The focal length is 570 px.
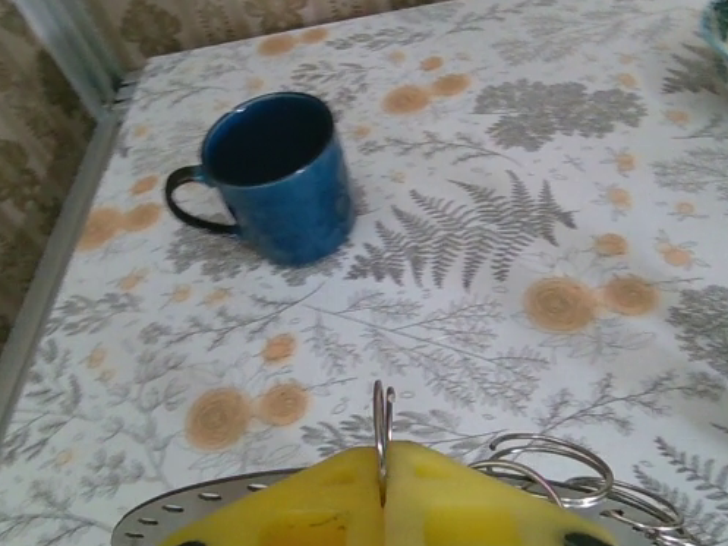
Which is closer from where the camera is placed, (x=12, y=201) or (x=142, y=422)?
(x=142, y=422)

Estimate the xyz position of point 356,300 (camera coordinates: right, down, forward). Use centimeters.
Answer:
(-0.5, 1.8, 37.5)

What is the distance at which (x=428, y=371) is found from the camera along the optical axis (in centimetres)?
33.5

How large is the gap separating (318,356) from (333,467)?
27.5 cm

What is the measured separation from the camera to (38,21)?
1.867 feet

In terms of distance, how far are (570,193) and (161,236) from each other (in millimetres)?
309

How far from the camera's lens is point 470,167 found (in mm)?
428

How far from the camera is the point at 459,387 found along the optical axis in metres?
0.325

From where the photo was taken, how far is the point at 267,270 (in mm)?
406

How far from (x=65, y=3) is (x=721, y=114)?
0.614 metres

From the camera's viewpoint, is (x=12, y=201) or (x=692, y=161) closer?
(x=692, y=161)

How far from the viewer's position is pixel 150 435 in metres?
0.346

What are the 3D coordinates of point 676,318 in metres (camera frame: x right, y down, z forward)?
(0.180, 0.026, 0.324)

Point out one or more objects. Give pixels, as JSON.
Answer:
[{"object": "keyring", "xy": [383, 417]}, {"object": "perforated metal disc", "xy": [180, 518]}]

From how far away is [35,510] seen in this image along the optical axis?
0.331m

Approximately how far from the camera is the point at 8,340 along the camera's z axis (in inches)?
19.05

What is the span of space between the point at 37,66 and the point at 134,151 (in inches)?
6.09

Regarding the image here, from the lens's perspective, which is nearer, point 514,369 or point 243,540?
point 243,540
